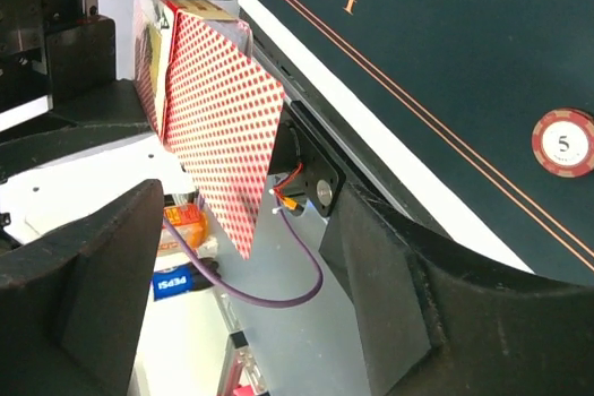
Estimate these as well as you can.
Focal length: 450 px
Please work out how wide the red chip near [568, 137] is.
39 mm.

Camera distance of the red chip near [568, 137]?
259 mm.

